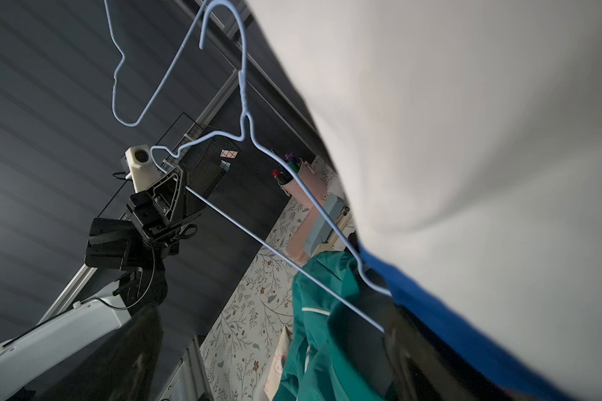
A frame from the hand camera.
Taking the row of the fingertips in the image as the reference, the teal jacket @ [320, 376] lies below it.
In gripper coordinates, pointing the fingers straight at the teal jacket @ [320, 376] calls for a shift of 4.8 centimetres to the right and 22.0 centimetres down.
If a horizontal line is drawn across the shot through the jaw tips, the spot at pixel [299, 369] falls below it.
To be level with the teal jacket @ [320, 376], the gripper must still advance 9.2 centimetres.
